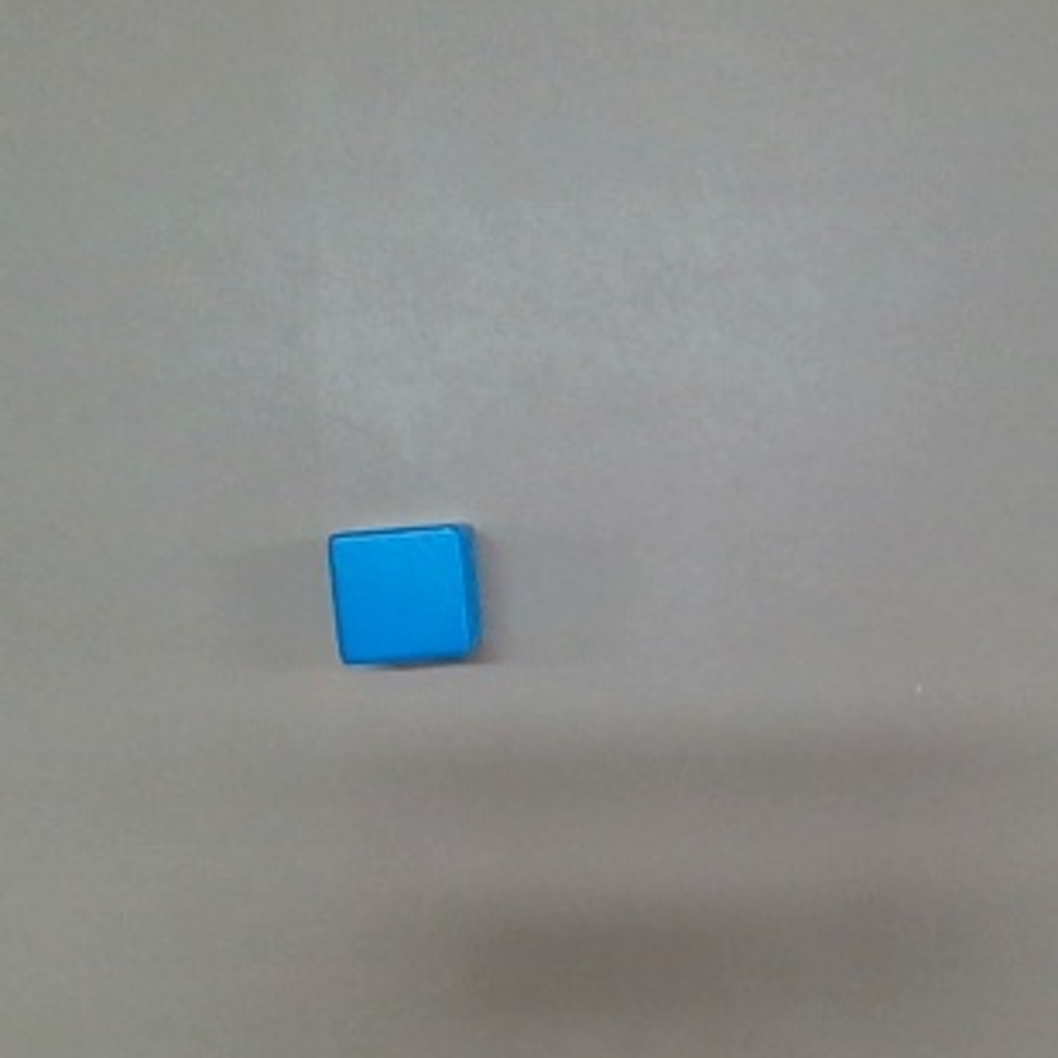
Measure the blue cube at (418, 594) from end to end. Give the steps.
Real size ~ 5.6 cm
Endpoints: (332, 601), (479, 590)
Size in pixels = sqrt((479 - 332)**2 + (601 - 590)**2) = 147 px
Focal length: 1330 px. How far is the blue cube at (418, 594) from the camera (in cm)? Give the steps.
Depth = focal length * real size / size in pixels = 1330 * 5.6 / 147 = 50.7 cm
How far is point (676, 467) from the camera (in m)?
0.541
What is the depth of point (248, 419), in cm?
53.5
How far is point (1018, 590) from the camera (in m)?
0.551
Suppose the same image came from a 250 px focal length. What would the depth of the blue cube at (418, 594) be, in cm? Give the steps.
Depth = focal length * real size / size in pixels = 250 * 5.6 / 147 = 9.5 cm
